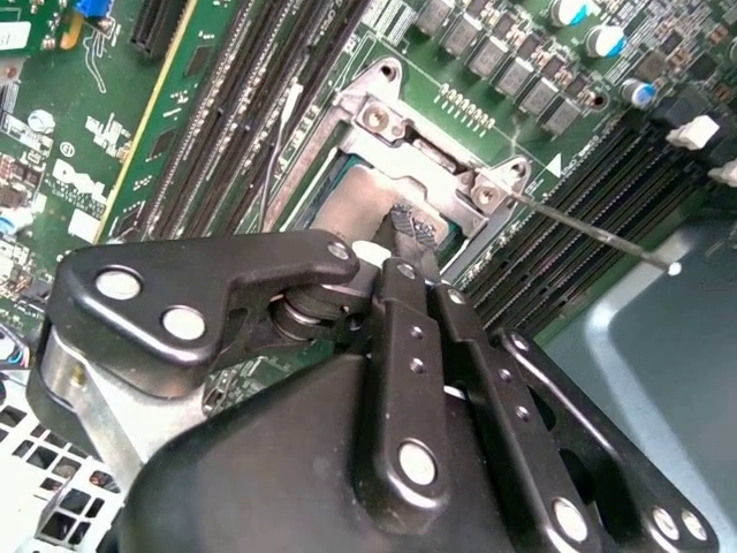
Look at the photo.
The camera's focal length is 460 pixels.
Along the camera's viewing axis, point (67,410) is 73 mm out.
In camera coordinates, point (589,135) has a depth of 152 mm.
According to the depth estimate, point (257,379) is 217 mm from the camera.
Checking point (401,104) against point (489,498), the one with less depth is point (489,498).
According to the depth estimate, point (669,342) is 153 mm from the camera.
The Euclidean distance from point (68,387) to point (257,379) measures 151 mm.
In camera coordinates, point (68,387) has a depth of 70 mm.
